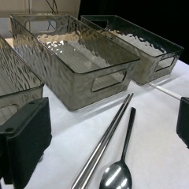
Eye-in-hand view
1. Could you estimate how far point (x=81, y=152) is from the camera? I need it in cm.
About 23.2 cm.
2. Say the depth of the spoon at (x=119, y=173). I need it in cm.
About 20.9 cm.
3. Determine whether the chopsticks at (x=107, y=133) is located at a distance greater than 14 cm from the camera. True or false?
True.
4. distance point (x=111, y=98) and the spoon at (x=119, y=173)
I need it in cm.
About 15.6 cm.
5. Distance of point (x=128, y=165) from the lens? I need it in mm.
About 229 mm.
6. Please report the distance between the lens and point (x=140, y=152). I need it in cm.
About 25.0 cm.
